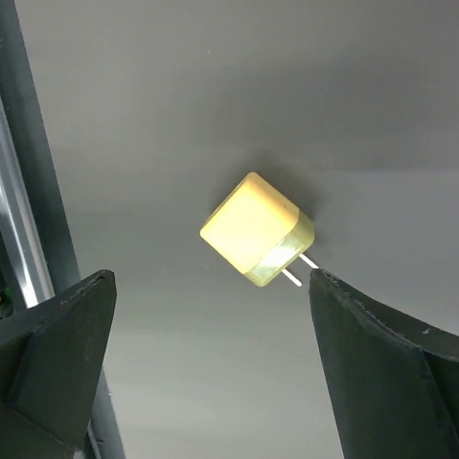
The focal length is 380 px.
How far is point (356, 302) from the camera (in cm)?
10.5
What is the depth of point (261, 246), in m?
0.185
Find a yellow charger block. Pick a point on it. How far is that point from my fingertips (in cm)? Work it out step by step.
Where the fingertips would meet: pixel (210, 278), depth: about 14.9 cm
Yellow charger block: pixel (257, 229), depth: about 18.3 cm
Ahead = object depth - fingertip depth = 18.3 - 14.9 = 3.4 cm
Right of the fingertips: about 2.3 cm
Down from the fingertips: about -2.0 cm
Distance = sqrt(ahead^2 + right^2 + down^2) = sqrt(3.4^2 + 2.3^2 + (-2.0)^2) = 4.6 cm
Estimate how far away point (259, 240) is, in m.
0.185
